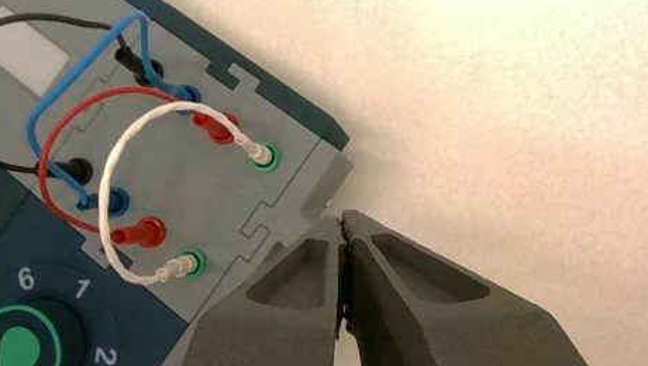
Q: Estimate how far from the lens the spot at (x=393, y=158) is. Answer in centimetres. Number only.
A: 33.2
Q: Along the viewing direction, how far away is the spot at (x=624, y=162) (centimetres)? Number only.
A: 31.4
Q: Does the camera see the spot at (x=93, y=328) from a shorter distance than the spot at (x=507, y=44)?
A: yep
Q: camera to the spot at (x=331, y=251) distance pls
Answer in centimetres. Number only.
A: 11.3
